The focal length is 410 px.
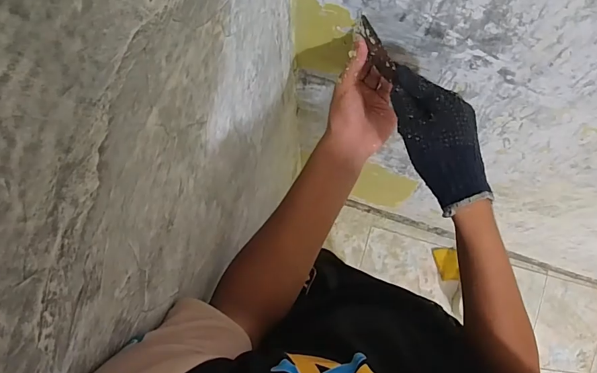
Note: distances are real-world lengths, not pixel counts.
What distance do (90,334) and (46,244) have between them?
83 mm

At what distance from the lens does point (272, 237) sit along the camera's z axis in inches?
18.51

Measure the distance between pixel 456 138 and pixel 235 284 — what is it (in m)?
0.285

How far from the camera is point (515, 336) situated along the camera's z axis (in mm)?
381

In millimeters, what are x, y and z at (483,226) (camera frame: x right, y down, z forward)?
(181, 40, 375)

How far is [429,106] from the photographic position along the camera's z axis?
1.285ft

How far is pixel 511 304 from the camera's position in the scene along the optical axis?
39.1 centimetres

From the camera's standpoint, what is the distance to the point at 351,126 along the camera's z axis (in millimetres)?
473

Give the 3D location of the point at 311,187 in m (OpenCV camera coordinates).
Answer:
(0.015, 0.001, 0.477)

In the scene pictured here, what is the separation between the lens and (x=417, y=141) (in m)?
0.386

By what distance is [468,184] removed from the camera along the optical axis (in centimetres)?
36.9

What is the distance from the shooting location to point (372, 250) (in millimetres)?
1469

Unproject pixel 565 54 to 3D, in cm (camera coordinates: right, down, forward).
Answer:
(27.6, -13.8, 34.7)

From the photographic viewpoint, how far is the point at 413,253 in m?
1.470
